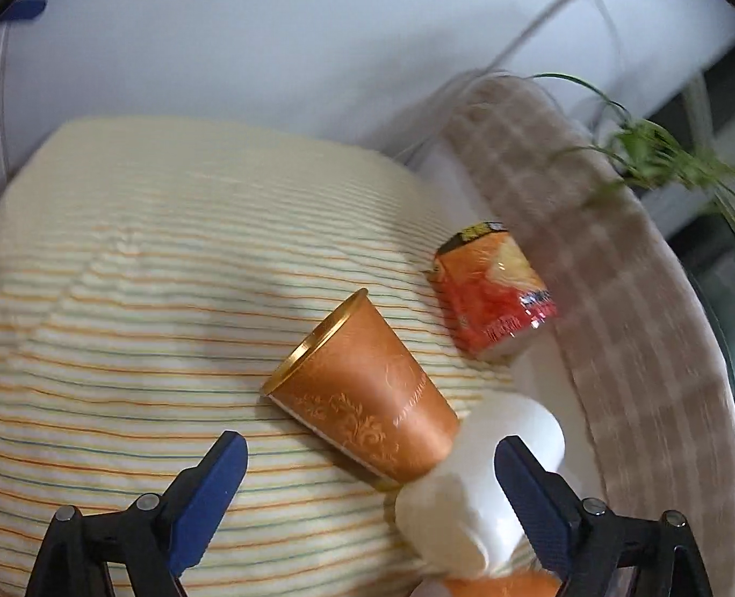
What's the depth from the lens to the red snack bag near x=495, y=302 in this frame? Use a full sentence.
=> The distance from the camera to the red snack bag near x=495, y=302 is 9.3 in.
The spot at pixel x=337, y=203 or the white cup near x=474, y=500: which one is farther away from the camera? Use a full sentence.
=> Between the spot at pixel x=337, y=203 and the white cup near x=474, y=500, the one lying at greater depth is the spot at pixel x=337, y=203.
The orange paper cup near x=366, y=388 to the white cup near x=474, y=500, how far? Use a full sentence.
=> The actual distance between the orange paper cup near x=366, y=388 and the white cup near x=474, y=500 is close to 2.8 in.
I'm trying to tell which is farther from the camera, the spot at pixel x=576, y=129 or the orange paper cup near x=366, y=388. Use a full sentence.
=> Of the spot at pixel x=576, y=129 and the orange paper cup near x=366, y=388, the more distant from the viewpoint is the spot at pixel x=576, y=129.
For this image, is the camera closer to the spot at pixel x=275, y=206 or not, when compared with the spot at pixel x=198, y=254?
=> No.
